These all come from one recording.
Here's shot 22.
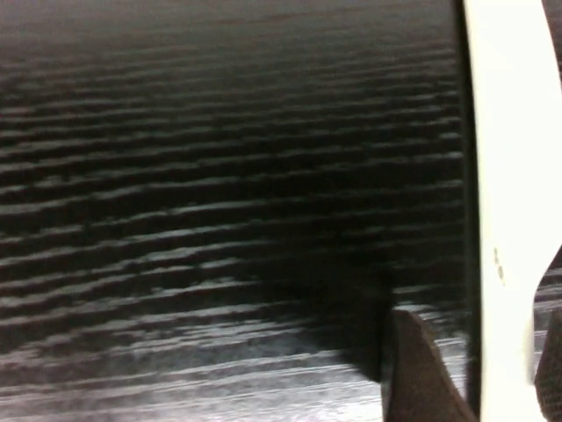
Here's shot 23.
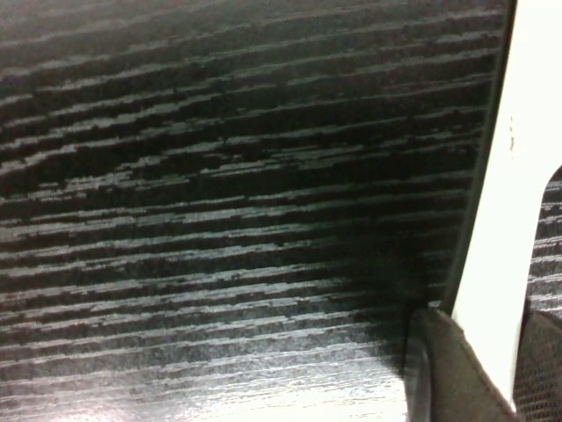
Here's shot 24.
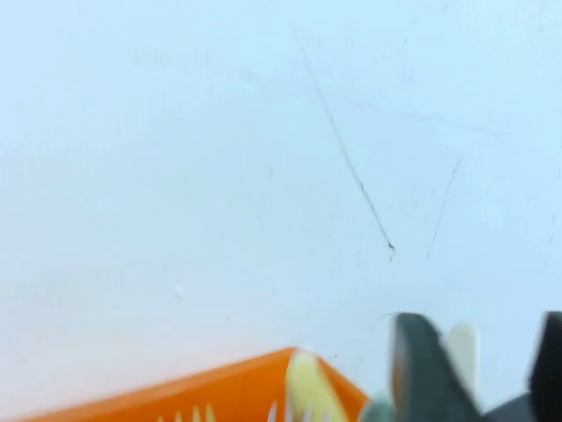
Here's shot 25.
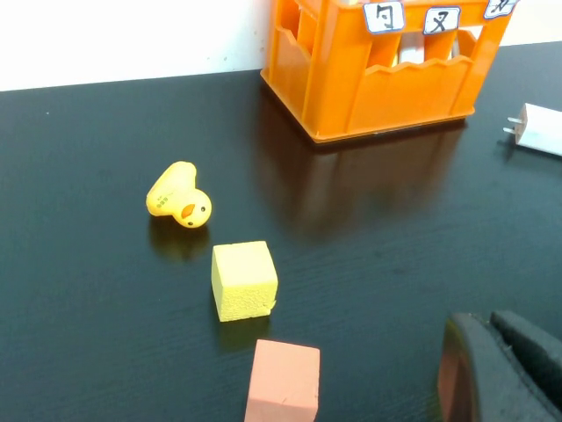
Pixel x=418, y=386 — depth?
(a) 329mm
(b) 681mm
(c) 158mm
(a)
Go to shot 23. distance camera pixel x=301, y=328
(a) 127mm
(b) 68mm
(a)
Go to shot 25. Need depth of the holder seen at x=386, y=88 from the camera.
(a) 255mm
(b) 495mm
(b)
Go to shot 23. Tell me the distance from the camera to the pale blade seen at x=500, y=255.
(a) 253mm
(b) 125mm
(b)
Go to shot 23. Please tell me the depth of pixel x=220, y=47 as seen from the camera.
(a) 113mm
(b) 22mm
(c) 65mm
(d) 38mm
(a)
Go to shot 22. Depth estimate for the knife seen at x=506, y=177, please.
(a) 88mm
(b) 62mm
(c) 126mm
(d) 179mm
(c)
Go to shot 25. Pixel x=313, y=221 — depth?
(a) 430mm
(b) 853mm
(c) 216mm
(a)
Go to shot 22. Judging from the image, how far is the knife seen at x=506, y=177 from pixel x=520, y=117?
14mm
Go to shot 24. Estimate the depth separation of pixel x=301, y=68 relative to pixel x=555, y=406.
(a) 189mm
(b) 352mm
(a)
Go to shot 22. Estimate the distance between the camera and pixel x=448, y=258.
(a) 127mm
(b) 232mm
(a)
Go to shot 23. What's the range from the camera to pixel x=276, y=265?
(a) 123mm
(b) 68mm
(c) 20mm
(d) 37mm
(a)
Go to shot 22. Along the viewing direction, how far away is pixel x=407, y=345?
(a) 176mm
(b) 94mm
(b)
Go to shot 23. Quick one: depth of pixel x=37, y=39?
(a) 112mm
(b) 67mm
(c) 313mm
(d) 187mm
(a)
